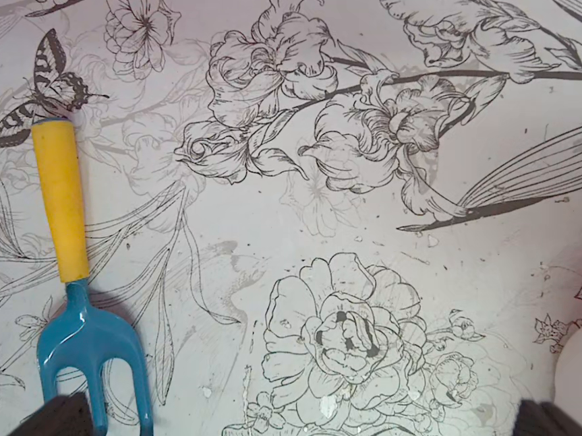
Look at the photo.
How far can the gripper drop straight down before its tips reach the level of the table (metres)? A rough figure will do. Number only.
0.21

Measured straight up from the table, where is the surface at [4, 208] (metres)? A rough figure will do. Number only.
0.00

